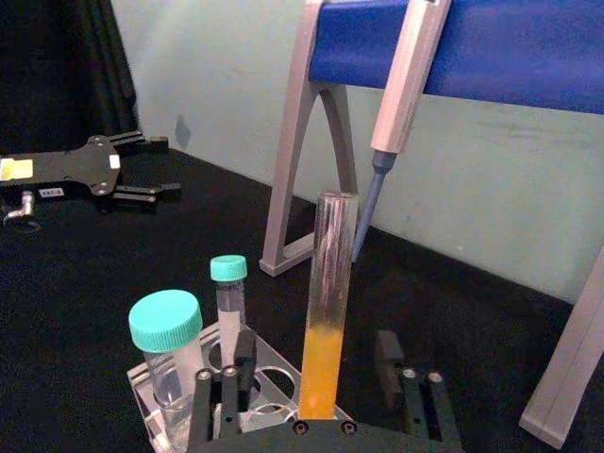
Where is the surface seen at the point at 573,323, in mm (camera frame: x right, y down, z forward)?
(168, 59, 226)

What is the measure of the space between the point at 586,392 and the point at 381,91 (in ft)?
1.148

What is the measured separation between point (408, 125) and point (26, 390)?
350 millimetres

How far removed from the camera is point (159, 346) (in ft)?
0.564

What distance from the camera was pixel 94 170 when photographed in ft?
1.112

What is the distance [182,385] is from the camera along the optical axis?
0.191m

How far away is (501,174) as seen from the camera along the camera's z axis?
376 millimetres

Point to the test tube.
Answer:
(325, 301)

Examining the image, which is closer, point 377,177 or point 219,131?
point 377,177

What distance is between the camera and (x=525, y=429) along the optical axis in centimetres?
25.4

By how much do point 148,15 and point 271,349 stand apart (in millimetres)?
761

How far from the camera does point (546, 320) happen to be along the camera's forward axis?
0.347 metres

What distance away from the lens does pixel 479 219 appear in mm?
408

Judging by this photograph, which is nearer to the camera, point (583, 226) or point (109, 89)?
point (583, 226)

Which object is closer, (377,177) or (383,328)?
(377,177)

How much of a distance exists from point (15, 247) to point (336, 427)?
0.523m

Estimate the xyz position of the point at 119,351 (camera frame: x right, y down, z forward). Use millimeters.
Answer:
(-154, 106, 315)

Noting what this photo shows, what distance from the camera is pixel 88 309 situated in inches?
14.38
